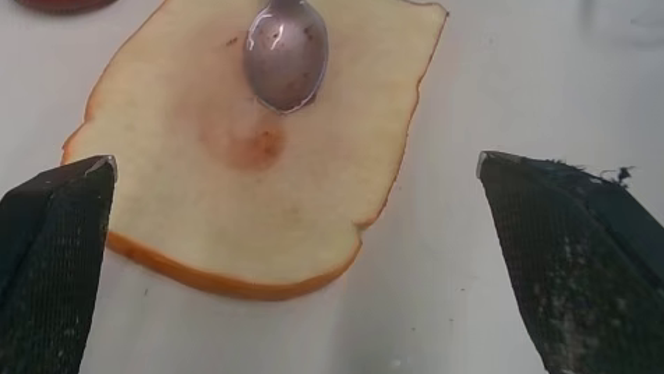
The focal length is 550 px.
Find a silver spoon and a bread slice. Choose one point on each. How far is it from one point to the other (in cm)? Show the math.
Silver spoon: pixel (286, 46), depth ≈ 17.8 cm
Bread slice: pixel (243, 200), depth ≈ 16.4 cm
Difference across the image ≈ 5.0 cm
Depth difference = 17.8 - 16.4 = 1.4 cm
Distance = √(difference across the image² + depth difference²) = √(5.0² + 1.4²) = 5.2 cm
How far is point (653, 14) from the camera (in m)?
0.236
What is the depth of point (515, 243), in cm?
8.9
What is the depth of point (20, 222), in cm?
7.1
